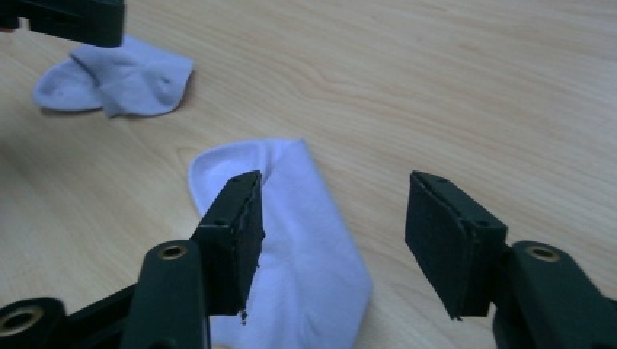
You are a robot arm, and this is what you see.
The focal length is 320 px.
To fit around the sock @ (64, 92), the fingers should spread 4.4 cm.
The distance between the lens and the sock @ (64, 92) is 25.4 cm.
